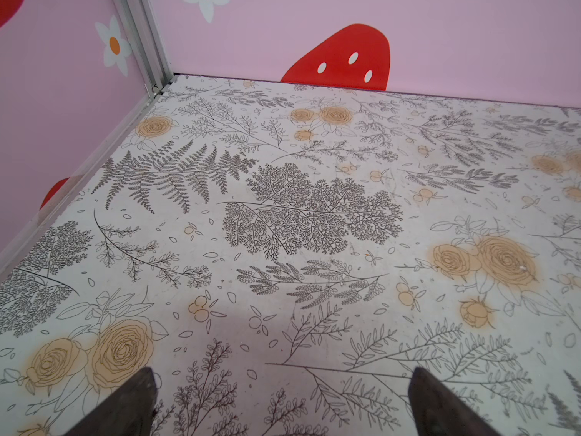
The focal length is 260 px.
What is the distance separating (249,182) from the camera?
0.253 m

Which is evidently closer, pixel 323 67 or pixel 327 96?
pixel 327 96

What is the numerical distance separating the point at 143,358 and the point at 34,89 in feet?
0.934

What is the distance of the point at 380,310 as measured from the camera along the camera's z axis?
6.95 inches

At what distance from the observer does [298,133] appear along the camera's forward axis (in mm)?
302

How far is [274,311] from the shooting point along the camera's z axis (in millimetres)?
175

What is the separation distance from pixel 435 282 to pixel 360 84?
30.9 centimetres

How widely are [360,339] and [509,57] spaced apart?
395mm

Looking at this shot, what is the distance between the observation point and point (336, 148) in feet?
0.936

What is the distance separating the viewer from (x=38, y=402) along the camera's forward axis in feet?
0.461

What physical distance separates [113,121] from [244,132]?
207 mm

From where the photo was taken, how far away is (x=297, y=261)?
0.199 metres

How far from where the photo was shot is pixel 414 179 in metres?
0.257

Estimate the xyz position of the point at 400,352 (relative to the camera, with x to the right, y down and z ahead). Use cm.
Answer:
(6.9, 8.0, 16.0)

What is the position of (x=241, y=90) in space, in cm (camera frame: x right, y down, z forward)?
(-6.7, -16.2, 36.3)

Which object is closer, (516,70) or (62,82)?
(62,82)

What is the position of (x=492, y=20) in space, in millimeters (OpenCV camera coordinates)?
(240, -217, 325)

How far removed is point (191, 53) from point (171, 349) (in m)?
0.409

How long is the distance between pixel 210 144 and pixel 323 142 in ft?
0.410

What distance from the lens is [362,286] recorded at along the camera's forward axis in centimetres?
18.7

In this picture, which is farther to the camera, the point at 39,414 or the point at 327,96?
the point at 327,96

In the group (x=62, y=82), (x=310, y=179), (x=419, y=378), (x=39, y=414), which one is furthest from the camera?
(x=62, y=82)

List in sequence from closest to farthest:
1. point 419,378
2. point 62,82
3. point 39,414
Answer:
1. point 419,378
2. point 39,414
3. point 62,82
